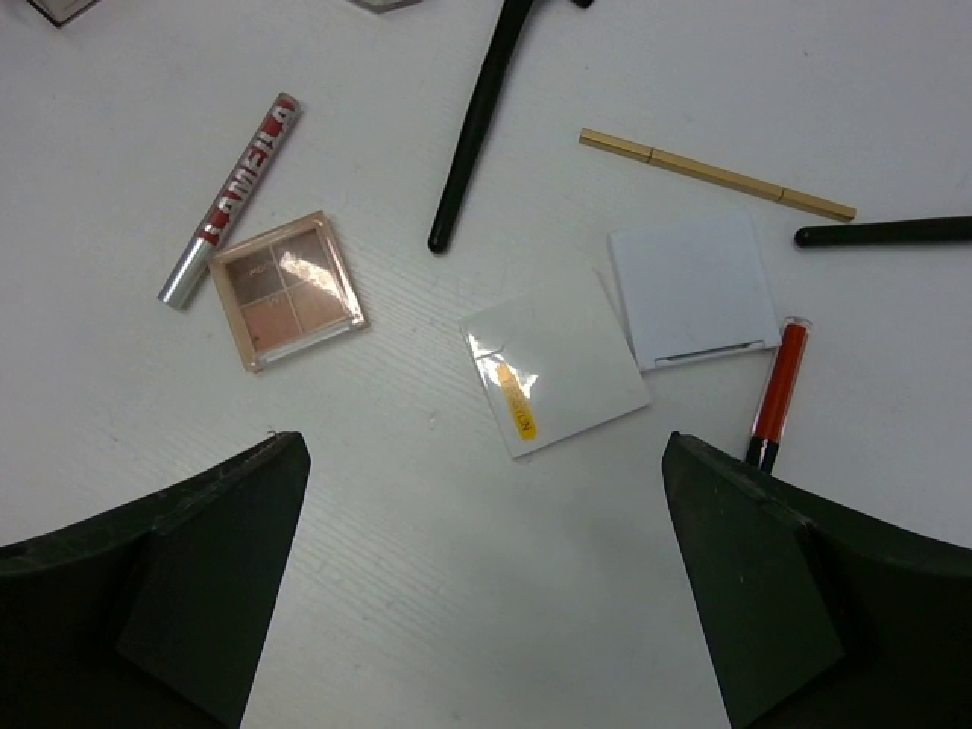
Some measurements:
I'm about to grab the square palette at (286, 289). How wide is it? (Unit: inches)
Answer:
The square palette at (286, 289): about 2.7 in.
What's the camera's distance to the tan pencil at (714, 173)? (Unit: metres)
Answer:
Close to 0.320 m.
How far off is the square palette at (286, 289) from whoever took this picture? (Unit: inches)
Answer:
It's about 12.4 in away.
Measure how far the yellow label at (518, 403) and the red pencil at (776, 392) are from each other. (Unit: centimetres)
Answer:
They're about 12.9 cm apart.
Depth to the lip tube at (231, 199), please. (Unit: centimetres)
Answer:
Depth: 32.0 cm.
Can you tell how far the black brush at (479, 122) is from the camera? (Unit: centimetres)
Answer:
32.1 cm, roughly.
